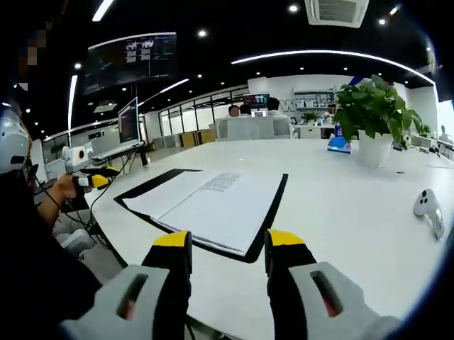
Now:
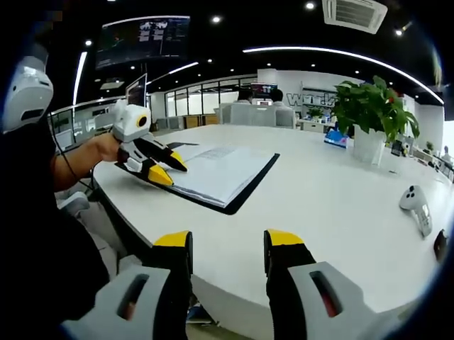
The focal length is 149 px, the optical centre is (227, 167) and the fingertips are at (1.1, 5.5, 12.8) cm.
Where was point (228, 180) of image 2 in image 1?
[243, 219]
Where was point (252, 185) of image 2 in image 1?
[268, 221]
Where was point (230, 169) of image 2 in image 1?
[241, 203]
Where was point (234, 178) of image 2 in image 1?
[249, 216]
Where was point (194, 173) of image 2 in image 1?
[202, 212]
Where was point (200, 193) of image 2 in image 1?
[214, 241]
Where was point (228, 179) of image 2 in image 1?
[243, 218]
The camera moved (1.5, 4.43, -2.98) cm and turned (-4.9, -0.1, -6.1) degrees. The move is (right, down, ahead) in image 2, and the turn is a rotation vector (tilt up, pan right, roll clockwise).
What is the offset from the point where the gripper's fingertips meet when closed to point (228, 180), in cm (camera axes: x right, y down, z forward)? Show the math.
Match in image 1: (243, 219)
Lens distortion: too large to triangulate
Estimated depth ≈ 27.5 cm
Right of the camera = (x - centre x) × depth / focal length = (228 - 227) × 27.5 / 149 = 0.2 cm
Down from the camera = (y - centre y) × depth / focal length = (180 - 167) × 27.5 / 149 = 2.4 cm
Offset = (right, down, depth) - fingertips = (0.2, 2.4, 27.5) - (1.1, 5.5, 12.8) = (-0.9, -3.1, 14.7) cm
Is that point where the fingertips would close? no
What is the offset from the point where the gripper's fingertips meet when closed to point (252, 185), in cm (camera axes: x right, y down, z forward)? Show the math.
Match in image 1: (268, 221)
Lens distortion: too large to triangulate
Estimated depth ≈ 27.5 cm
Right of the camera ≈ 4.6 cm
Down from the camera ≈ 3.5 cm
Offset = (right, down, depth) - fingertips = (4.6, 3.5, 27.5) - (1.1, 5.5, 12.8) = (3.5, -2.0, 14.7) cm
Is that point where the fingertips would close? no
